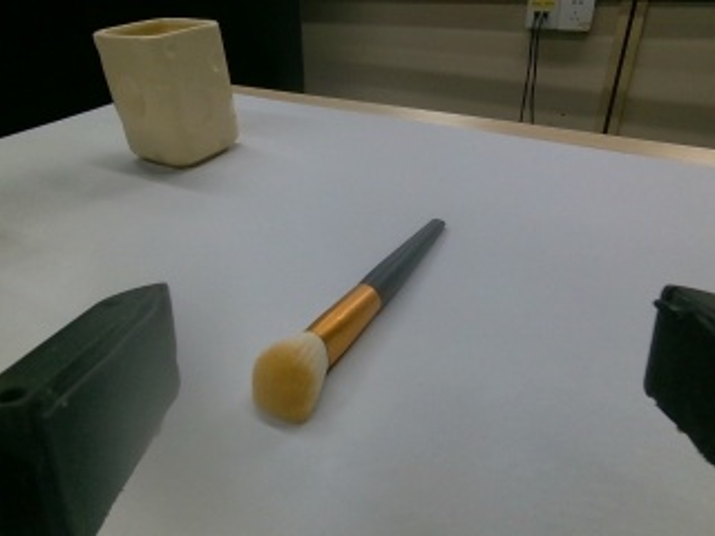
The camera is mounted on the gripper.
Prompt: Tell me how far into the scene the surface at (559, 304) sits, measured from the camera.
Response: 246 millimetres

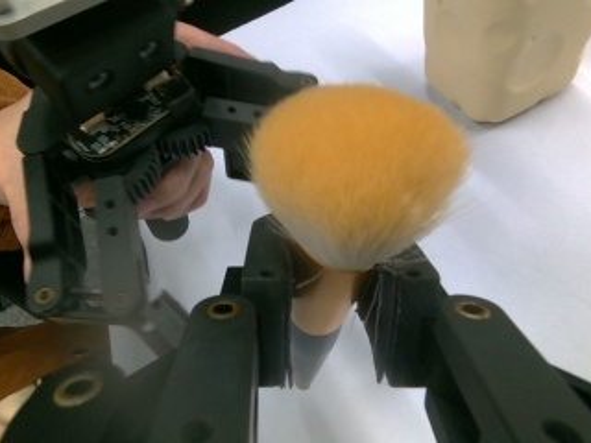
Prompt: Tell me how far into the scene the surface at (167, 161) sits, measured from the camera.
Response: 166 millimetres

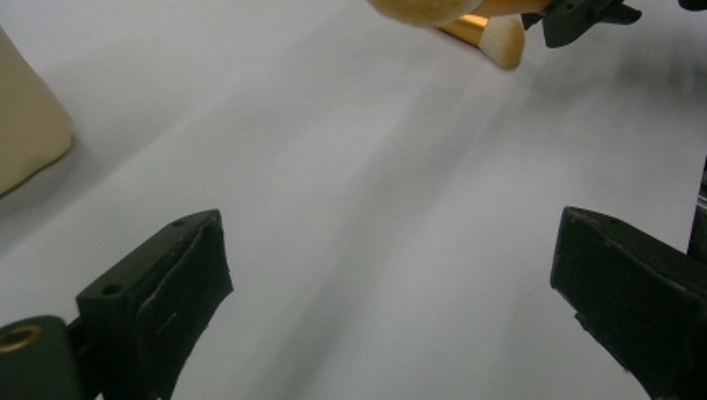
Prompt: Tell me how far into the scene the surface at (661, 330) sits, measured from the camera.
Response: 63 millimetres

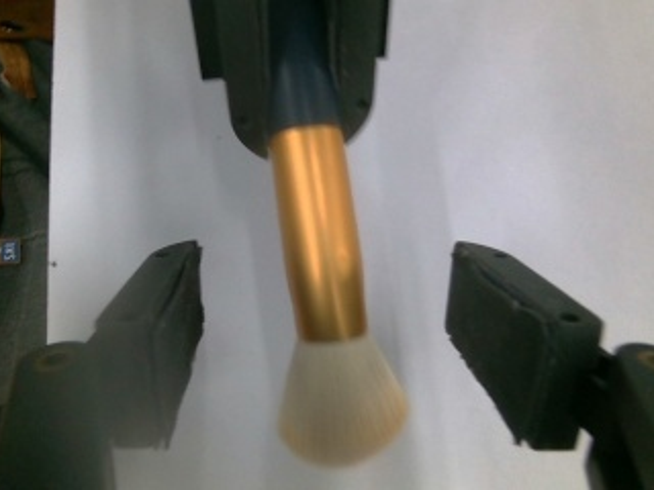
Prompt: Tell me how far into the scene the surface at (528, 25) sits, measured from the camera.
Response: 163 millimetres

